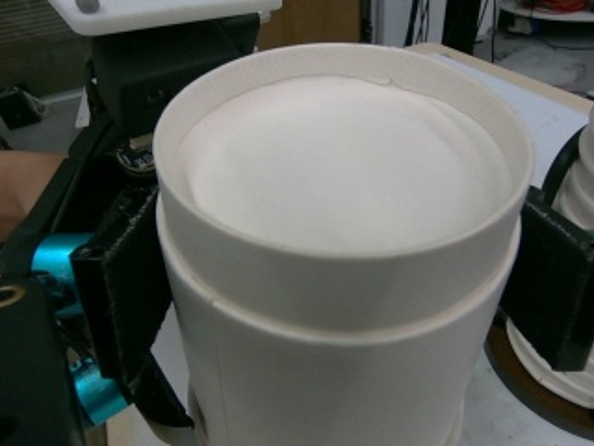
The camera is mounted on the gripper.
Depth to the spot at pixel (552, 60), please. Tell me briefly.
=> About 91.8 inches from the camera.
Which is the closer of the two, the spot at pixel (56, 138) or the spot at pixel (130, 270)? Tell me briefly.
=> The spot at pixel (130, 270).
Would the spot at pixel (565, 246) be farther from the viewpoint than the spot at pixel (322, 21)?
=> no
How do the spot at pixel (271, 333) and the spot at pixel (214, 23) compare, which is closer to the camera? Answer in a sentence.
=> The spot at pixel (271, 333) is nearer the lens.
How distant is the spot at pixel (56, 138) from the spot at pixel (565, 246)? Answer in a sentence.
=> It's about 87.0 inches.
